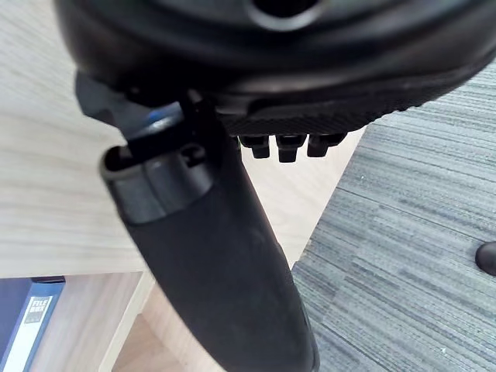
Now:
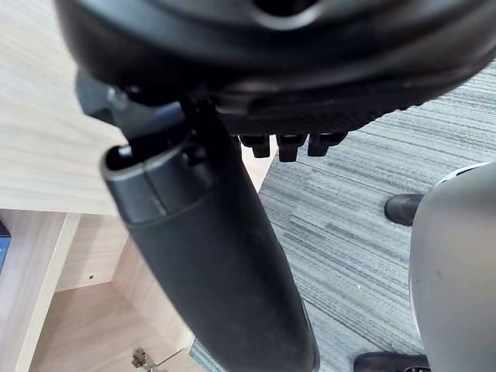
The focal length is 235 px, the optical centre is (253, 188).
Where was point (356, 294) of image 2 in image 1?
[439, 358]
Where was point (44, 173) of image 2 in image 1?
hidden
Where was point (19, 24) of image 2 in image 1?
hidden
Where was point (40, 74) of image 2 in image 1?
hidden
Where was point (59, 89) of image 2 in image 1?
hidden
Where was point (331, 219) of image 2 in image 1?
[405, 265]
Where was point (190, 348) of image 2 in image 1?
out of view
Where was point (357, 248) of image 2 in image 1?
[441, 302]
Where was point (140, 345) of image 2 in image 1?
out of view
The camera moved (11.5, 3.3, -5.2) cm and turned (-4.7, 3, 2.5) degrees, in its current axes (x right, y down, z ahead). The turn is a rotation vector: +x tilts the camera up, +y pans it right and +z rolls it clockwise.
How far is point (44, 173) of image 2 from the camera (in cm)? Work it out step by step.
Match in image 1: hidden, so can't triangulate
Estimated depth ≈ 23.3 cm
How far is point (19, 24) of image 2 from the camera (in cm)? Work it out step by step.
Match in image 1: hidden, so can't triangulate
Estimated depth ≈ 17.5 cm
